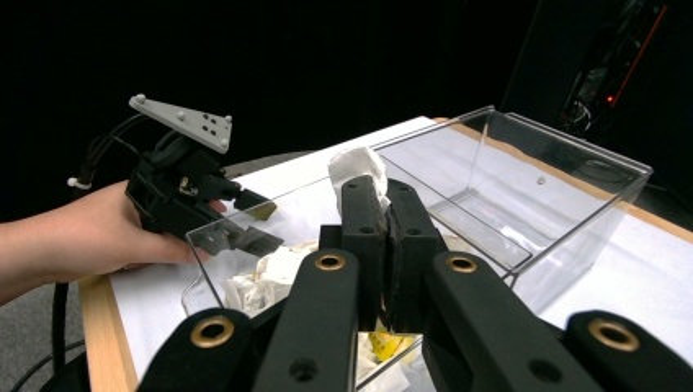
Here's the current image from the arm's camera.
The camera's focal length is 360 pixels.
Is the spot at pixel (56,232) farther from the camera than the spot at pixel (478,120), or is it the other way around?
The spot at pixel (478,120)
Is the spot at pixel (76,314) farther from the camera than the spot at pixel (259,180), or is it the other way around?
The spot at pixel (76,314)
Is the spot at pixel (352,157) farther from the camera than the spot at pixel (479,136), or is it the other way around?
The spot at pixel (479,136)
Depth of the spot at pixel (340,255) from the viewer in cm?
7.5 cm
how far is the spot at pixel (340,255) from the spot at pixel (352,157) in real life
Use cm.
6.3 cm
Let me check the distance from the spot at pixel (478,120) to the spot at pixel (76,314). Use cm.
122.2 cm
